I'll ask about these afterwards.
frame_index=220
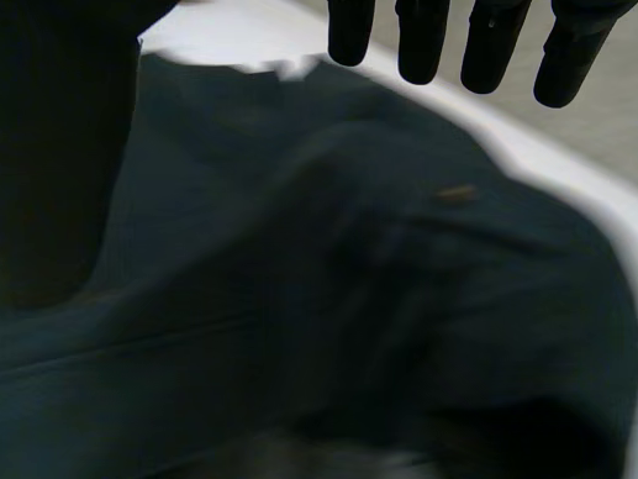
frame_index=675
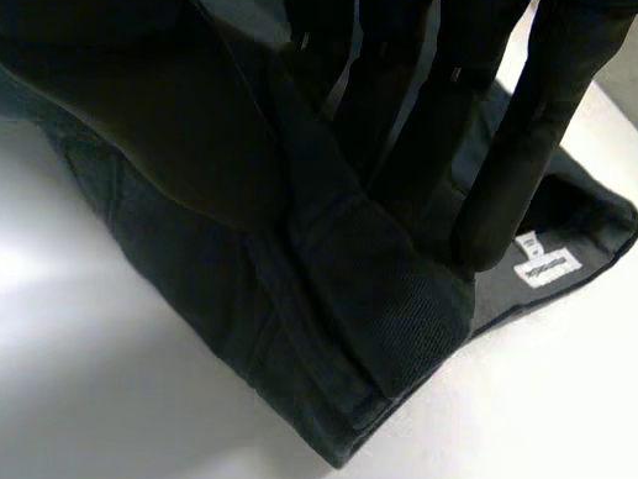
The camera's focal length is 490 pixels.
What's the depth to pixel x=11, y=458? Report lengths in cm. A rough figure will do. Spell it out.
thirteen centimetres
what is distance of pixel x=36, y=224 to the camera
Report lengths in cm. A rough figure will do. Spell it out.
seventeen centimetres
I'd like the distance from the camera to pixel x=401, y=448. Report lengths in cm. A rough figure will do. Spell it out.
eighteen centimetres
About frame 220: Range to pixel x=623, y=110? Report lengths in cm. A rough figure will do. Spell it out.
sixty-four centimetres
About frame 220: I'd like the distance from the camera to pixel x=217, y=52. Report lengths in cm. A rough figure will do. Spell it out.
fifty-two centimetres
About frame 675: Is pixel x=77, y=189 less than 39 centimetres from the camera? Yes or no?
yes
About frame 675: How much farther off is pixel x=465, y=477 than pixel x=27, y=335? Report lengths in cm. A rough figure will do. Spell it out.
four centimetres
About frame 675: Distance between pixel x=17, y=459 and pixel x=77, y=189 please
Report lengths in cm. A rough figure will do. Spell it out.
nine centimetres
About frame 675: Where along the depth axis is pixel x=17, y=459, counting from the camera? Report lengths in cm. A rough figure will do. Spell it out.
thirteen centimetres
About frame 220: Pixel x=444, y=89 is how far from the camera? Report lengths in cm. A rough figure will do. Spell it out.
seventy centimetres
